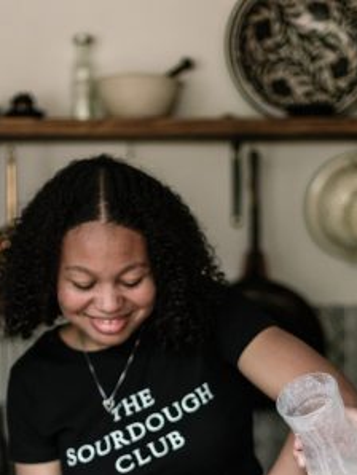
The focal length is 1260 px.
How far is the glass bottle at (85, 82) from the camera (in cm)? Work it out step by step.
Endpoints: (83, 33), (83, 120)
True size ≈ 26.4 cm
Size in the image = 120 − 33 = 87 px
Depth = focal length × true size / size in the image = 1260 × 26.4 / 87 = 382.3 cm
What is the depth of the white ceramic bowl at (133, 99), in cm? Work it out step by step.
Endpoints: (97, 93), (179, 93)
True size ≈ 24.2 cm
Size in the image = 179 − 97 = 82 px
Depth = focal length × true size / size in the image = 1260 × 24.2 / 82 = 371.9 cm
